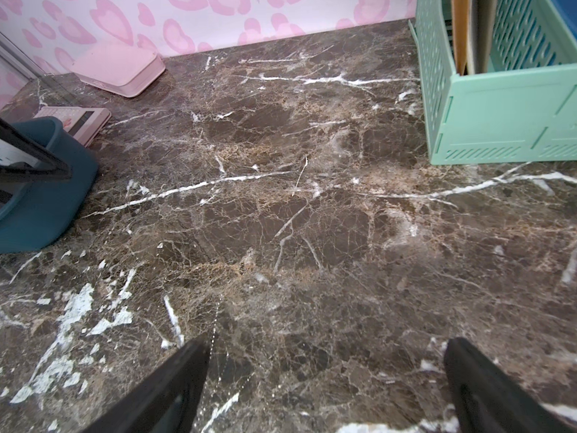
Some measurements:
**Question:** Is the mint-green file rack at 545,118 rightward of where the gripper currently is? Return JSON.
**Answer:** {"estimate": true}

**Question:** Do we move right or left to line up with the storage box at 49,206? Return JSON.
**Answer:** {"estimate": "left"}

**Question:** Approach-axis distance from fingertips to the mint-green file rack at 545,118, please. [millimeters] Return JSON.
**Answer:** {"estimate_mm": 145}

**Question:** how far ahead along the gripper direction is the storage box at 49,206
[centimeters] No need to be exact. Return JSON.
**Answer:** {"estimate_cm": 19}

